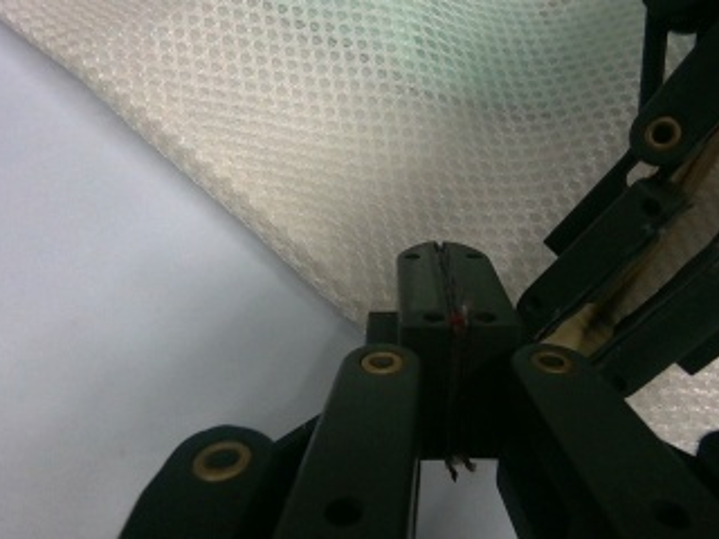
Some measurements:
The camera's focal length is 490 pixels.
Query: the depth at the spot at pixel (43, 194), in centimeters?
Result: approximately 13.5 centimeters
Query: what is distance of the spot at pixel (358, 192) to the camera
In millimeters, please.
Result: approximately 129 millimeters
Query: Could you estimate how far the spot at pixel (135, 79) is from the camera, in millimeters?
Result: approximately 138 millimeters
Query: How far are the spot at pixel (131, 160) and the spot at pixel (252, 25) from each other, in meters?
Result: approximately 0.051 meters
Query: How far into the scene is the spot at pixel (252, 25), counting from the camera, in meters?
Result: approximately 0.141 meters
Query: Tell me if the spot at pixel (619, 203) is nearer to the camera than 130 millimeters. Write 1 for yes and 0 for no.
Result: 1
